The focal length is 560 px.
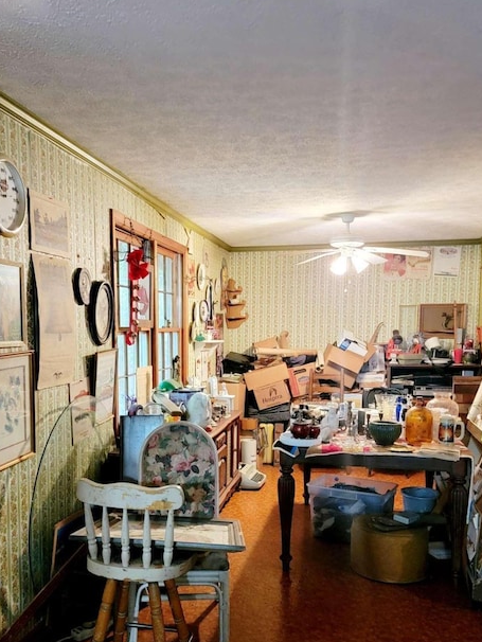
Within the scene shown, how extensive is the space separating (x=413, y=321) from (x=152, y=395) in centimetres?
377

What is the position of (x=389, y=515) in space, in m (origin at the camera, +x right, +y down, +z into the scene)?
(0.98, 1.29, 3.67)

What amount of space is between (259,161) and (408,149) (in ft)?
2.75

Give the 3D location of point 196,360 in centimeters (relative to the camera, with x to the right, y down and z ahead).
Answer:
(-45, 40, 559)

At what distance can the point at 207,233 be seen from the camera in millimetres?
5951

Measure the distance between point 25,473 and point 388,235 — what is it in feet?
15.7

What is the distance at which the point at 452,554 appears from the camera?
130 inches

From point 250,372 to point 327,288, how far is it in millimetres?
1550

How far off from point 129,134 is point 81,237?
66 cm

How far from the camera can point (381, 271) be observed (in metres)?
6.76

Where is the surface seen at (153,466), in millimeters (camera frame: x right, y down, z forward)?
(-421, 698, 2635)

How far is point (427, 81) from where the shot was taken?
2336 millimetres

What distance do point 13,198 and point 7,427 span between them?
102 centimetres

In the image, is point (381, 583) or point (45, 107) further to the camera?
point (381, 583)

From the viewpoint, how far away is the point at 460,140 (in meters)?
3.07

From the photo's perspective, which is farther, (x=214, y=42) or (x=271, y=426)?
(x=271, y=426)

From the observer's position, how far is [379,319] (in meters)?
6.76

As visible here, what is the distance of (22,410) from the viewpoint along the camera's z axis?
8.38ft

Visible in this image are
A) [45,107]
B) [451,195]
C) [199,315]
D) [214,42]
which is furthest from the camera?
[199,315]

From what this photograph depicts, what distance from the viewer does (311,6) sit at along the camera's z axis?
5.83ft

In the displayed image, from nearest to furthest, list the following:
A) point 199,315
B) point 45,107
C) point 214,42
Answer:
point 214,42, point 45,107, point 199,315

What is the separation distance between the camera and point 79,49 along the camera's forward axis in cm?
204

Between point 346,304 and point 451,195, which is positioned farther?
point 346,304
